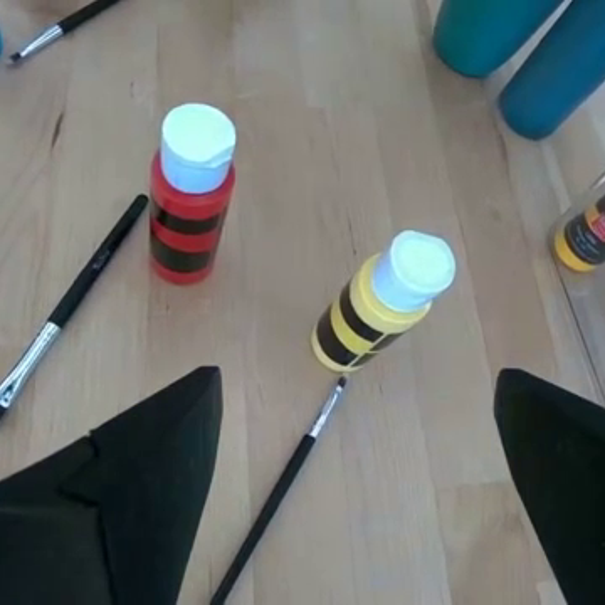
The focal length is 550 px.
Imagine someone sliding the brush at <284, 489> over to the yellow bottle at <375, 303>. Right or left, in the image? -> right
Does a forward translation of 4cm leave the gripper's fingertips short of the point level with the yellow bottle at <375, 303>? (yes/no) -> Yes.
